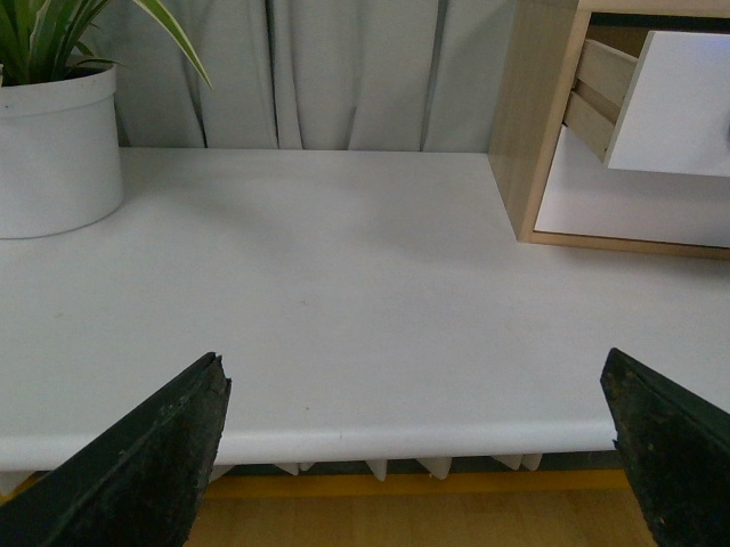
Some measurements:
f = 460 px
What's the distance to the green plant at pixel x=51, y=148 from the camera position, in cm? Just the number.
38.5
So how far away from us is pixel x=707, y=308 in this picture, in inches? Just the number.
14.3
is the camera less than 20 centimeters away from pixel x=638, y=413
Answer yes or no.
yes
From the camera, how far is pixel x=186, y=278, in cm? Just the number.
38.0
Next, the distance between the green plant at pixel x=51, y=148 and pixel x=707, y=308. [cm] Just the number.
56.1
